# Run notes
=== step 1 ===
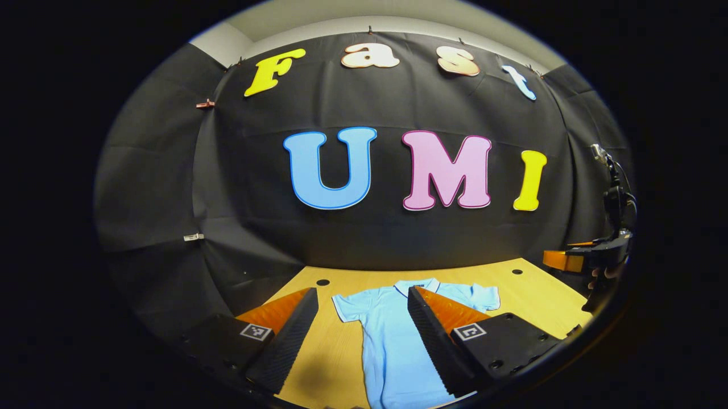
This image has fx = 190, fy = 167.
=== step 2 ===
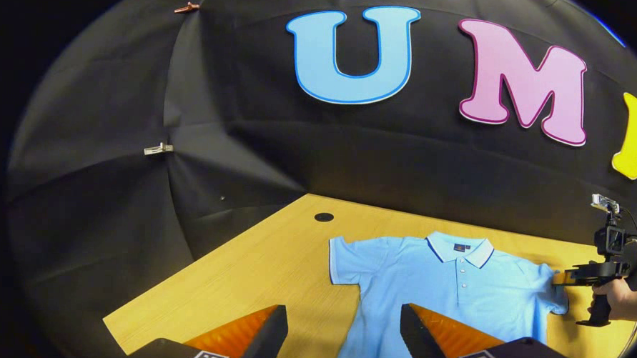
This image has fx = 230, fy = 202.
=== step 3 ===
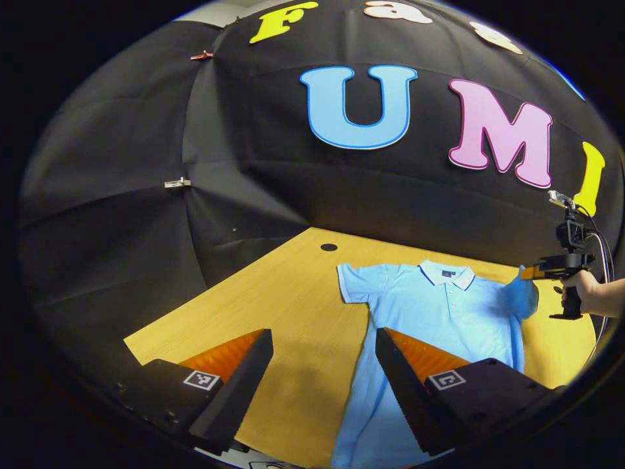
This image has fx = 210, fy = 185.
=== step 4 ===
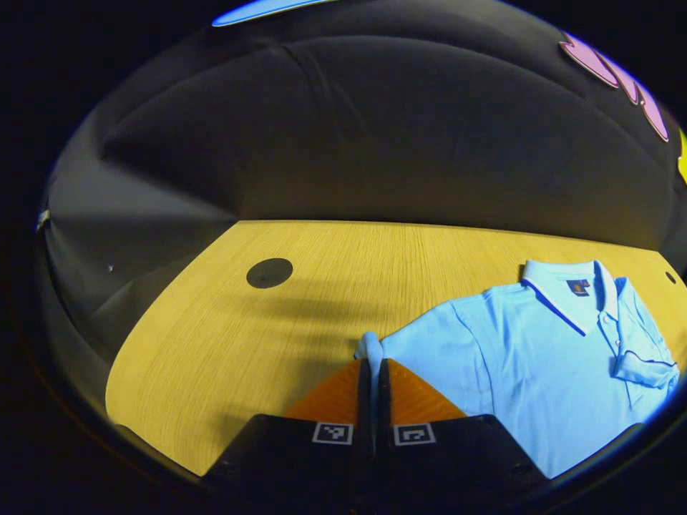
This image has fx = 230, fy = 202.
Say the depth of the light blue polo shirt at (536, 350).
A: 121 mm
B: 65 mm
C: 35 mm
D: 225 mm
A
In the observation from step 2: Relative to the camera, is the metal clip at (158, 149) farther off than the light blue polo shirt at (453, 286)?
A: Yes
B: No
A
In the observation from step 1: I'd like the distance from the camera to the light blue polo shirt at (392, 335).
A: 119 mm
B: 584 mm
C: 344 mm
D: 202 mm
C
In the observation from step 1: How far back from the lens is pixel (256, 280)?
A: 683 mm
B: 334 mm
A
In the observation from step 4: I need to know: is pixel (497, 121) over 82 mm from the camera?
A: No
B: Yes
B
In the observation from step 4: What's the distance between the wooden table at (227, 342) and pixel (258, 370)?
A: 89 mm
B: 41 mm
B
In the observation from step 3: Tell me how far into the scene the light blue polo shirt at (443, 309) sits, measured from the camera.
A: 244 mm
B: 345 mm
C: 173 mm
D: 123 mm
B
